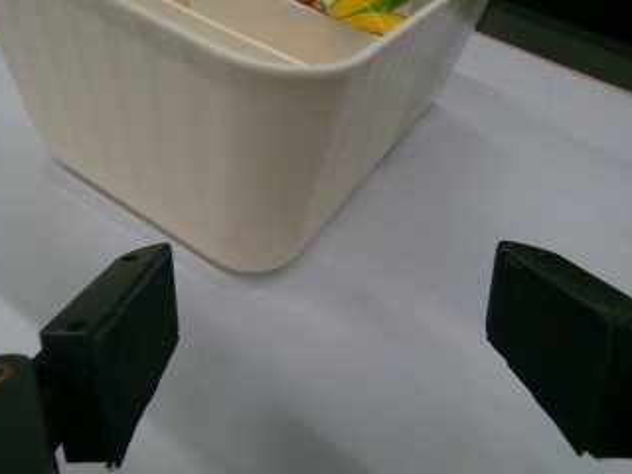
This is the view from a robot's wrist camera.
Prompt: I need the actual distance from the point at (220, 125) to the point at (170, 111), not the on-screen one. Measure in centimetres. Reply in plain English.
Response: Just about 1.8 cm.

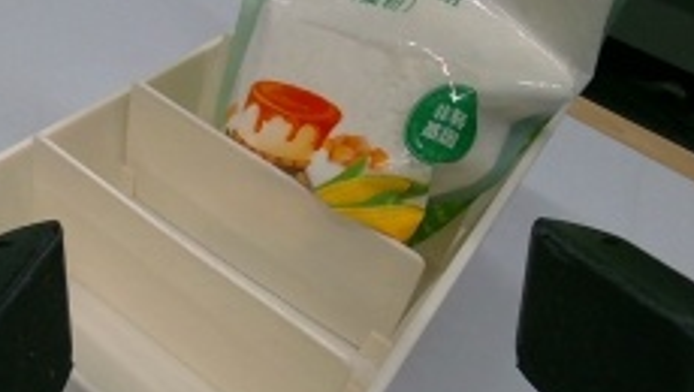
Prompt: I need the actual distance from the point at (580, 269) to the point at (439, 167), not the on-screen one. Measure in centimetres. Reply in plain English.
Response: Just about 11.8 cm.

